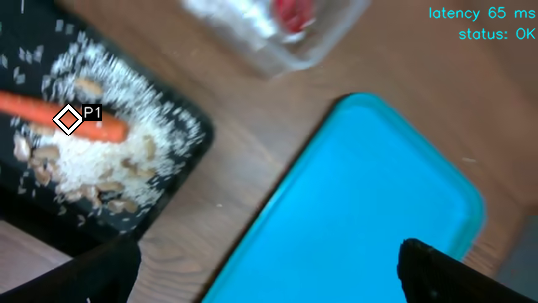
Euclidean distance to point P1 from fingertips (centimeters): 26.7
